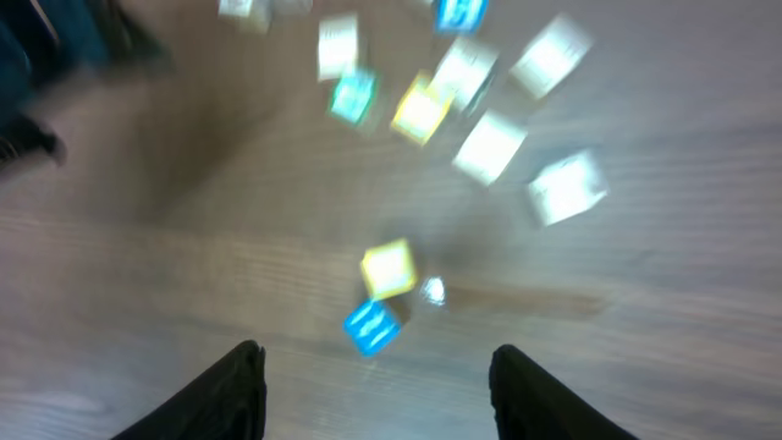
<question>Give me the fingertip distance to the blue-faced cube at (373, 328).</question>
<answer>About 184 millimetres</answer>
